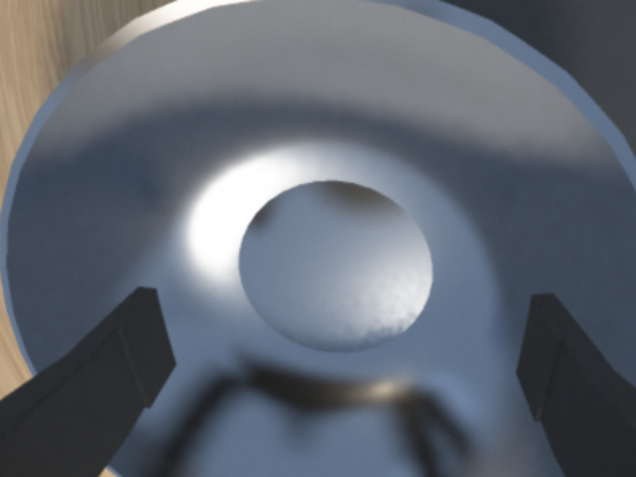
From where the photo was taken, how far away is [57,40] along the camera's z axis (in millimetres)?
130

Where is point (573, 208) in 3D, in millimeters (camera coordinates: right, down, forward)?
(59, -7, 87)

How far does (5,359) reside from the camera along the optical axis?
0.210 metres

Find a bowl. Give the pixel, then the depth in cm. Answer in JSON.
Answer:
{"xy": [332, 257], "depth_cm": 14.2}

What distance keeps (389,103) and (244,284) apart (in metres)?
0.083

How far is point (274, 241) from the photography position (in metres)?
0.143

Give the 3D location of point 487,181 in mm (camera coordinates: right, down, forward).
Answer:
(45, -15, 109)

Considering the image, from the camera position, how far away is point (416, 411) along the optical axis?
0.147 meters

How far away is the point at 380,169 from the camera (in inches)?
4.95

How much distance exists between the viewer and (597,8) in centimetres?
9.9

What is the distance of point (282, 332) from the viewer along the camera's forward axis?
0.518ft

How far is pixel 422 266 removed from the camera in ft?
0.455

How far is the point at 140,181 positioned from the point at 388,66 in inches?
2.94
